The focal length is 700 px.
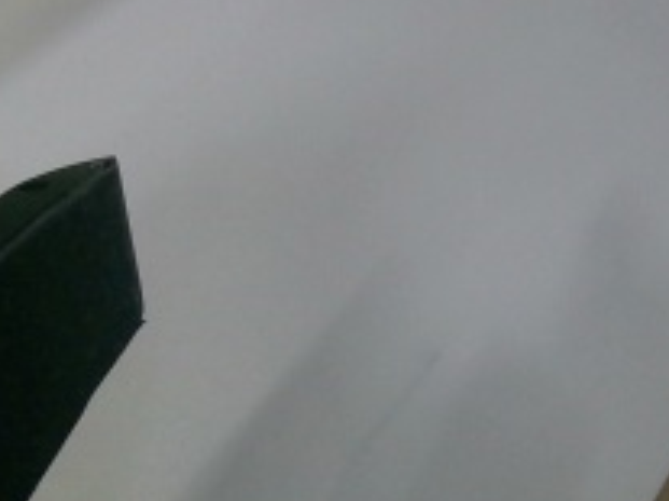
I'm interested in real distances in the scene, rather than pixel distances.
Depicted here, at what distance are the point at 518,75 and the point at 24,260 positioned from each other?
125 millimetres

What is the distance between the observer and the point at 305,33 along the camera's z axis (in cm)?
18.1

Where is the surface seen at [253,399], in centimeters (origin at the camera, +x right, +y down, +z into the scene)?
(-1.5, 2.8, 13.6)

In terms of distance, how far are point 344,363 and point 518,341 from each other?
3.4cm

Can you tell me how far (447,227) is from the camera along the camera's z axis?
149 mm

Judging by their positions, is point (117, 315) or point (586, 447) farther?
point (586, 447)

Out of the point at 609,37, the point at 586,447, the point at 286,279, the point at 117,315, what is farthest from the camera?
the point at 609,37

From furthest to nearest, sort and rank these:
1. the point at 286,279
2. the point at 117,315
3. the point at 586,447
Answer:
the point at 286,279 > the point at 586,447 > the point at 117,315

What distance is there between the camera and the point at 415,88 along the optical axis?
0.552ft

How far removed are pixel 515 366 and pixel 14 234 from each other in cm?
9.0

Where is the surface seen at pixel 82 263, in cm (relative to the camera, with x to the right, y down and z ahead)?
(-3.1, 0.1, 9.0)

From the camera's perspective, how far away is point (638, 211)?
14.5cm

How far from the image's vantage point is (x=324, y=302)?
0.144 m

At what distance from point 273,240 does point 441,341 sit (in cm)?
4.2

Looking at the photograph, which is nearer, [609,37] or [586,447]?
[586,447]

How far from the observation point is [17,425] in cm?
7.9

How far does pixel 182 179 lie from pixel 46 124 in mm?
39

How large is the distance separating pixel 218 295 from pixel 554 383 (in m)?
0.069

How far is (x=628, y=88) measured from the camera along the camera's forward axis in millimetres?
161

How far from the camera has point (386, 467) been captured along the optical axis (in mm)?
127

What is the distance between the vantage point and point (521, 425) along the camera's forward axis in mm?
127

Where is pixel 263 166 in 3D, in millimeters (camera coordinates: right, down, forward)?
(-16, -19, 162)

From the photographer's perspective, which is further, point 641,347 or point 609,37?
point 609,37
